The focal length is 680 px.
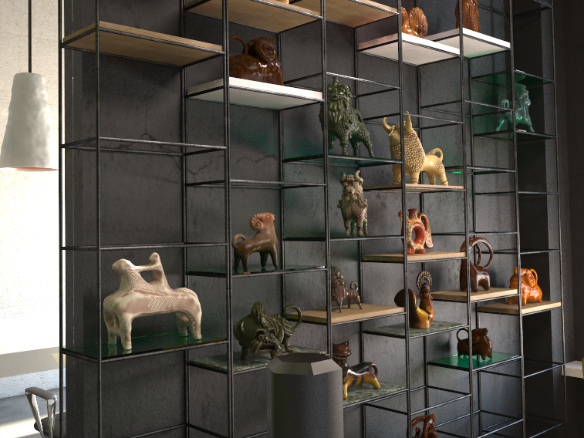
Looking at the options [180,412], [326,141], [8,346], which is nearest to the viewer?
[8,346]

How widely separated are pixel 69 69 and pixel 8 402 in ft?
3.68

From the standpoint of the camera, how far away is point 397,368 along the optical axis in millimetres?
3438

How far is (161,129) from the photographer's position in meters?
2.52

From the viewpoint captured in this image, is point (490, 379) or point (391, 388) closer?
point (391, 388)

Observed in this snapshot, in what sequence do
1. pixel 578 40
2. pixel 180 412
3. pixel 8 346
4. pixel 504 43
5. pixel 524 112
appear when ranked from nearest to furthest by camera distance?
pixel 8 346
pixel 180 412
pixel 504 43
pixel 524 112
pixel 578 40

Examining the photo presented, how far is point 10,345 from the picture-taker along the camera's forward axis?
7.19ft

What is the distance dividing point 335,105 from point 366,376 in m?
1.17

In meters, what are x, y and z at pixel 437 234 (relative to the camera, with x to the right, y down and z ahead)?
(0.75, 0.08, 3.54)

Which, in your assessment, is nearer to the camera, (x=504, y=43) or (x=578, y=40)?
(x=504, y=43)

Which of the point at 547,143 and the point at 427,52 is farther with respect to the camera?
the point at 547,143

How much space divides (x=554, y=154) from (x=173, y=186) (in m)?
2.69

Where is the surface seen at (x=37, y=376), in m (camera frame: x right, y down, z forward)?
(-0.84, 0.52, 2.25)

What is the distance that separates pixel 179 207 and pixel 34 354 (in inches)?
28.3

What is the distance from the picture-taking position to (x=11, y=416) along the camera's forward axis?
219 cm

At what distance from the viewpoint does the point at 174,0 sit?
256 centimetres

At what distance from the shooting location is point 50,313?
90.0 inches

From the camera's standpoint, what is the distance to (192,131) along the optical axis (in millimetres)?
2611

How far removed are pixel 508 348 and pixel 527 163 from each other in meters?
1.14

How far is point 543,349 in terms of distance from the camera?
165 inches

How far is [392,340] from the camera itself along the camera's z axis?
11.2ft

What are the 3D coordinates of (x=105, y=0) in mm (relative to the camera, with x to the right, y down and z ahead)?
(-656, -769, 2365)

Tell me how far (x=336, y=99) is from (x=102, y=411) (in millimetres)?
1520
